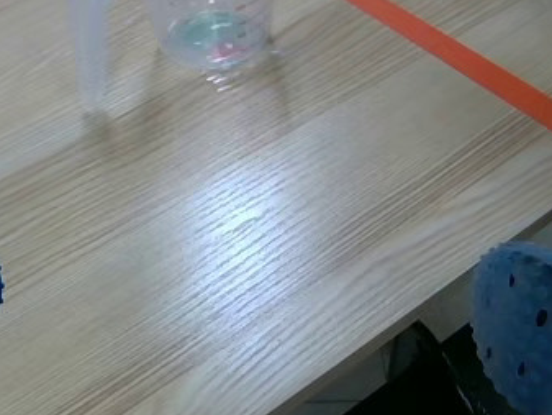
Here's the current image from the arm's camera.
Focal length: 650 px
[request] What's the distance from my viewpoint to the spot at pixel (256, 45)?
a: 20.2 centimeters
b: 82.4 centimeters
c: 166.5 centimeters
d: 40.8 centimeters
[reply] d: 40.8 centimeters
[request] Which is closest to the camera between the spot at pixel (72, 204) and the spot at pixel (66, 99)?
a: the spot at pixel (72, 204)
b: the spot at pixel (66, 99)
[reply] a: the spot at pixel (72, 204)
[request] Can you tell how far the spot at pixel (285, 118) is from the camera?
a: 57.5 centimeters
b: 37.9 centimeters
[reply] b: 37.9 centimeters
